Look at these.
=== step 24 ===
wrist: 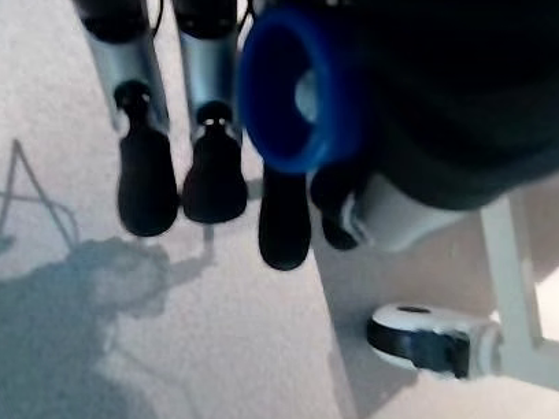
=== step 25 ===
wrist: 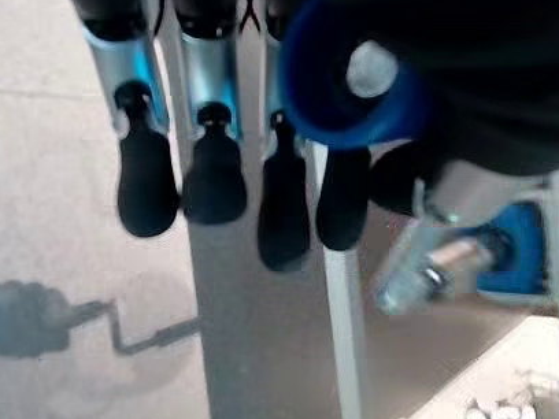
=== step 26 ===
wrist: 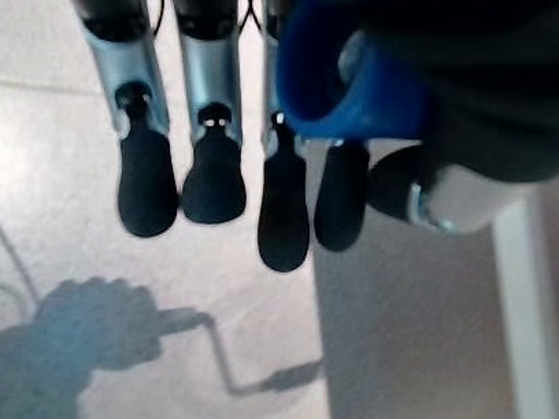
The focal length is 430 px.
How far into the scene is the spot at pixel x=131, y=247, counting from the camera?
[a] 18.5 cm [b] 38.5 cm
[b] 38.5 cm
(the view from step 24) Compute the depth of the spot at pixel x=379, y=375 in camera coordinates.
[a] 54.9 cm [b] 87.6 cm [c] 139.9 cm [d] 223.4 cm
[a] 54.9 cm
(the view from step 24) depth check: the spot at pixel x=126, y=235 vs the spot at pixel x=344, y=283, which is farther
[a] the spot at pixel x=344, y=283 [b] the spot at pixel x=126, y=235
[a] the spot at pixel x=344, y=283
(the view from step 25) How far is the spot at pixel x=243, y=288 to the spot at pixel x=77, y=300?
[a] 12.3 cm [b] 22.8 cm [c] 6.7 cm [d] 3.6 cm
[b] 22.8 cm
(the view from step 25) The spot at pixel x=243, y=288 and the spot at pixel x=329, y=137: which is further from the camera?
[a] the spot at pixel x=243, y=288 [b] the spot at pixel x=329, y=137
[a] the spot at pixel x=243, y=288
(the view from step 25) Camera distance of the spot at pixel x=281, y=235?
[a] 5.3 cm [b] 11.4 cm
[b] 11.4 cm
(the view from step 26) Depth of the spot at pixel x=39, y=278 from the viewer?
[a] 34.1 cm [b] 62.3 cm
[a] 34.1 cm
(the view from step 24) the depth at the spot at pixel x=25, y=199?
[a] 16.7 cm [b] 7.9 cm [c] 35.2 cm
[c] 35.2 cm
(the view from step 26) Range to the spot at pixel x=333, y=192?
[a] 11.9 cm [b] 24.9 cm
[a] 11.9 cm
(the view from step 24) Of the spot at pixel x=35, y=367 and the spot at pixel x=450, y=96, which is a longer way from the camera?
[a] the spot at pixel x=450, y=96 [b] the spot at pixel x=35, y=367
[b] the spot at pixel x=35, y=367
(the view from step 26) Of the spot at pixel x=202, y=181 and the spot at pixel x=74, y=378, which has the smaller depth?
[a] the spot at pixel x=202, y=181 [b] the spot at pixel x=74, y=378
[a] the spot at pixel x=202, y=181
